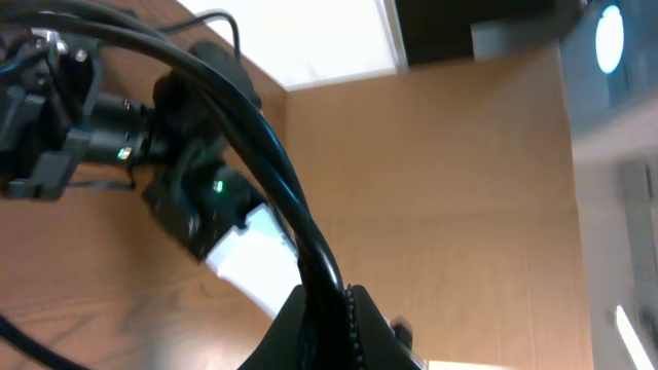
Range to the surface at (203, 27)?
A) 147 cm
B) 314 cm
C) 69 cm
C)
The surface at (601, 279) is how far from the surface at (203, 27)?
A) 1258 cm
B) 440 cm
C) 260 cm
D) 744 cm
C)
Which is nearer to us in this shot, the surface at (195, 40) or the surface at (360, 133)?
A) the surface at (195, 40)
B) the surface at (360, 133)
A)
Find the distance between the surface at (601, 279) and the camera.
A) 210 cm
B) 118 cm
A)
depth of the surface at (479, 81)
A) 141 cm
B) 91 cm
B)
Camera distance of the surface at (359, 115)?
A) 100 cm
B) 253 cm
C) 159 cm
A)
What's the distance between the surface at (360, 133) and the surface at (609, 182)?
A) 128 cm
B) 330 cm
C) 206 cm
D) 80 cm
C)
